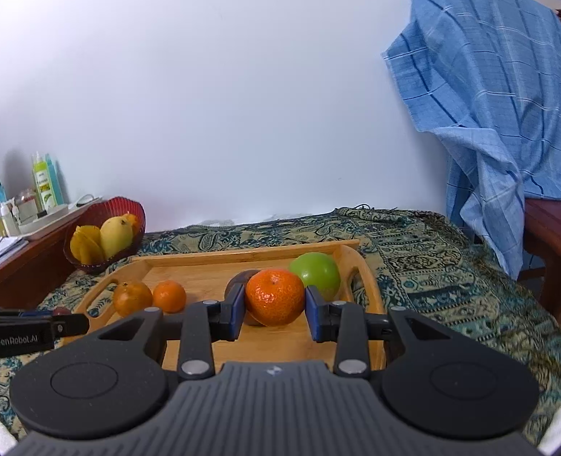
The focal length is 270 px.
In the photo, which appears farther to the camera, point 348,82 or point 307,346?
point 348,82

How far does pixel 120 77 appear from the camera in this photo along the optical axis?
57.2 centimetres

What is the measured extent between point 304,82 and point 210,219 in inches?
16.82

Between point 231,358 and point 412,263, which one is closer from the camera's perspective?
point 231,358

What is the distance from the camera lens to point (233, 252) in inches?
15.97

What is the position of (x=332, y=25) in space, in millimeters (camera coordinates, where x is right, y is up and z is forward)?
(127, 484, 506)

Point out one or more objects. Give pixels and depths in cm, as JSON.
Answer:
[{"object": "tangerine", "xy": [275, 296], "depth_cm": 12.9}, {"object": "wooden tray", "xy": [365, 269], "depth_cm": 28.2}]

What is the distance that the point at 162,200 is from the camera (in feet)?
2.304

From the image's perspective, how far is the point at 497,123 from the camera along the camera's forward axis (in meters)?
0.372

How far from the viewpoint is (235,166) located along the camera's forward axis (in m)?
0.657

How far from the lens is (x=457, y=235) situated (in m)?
0.421

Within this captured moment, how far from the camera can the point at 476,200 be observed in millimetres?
482

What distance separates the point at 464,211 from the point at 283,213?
446mm

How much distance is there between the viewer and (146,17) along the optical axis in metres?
0.503

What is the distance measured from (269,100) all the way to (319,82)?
12.7cm

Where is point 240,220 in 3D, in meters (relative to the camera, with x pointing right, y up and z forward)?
(-0.106, 0.019, 0.707)

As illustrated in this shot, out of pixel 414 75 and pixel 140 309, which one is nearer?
pixel 140 309

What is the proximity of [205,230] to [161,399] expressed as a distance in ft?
1.963
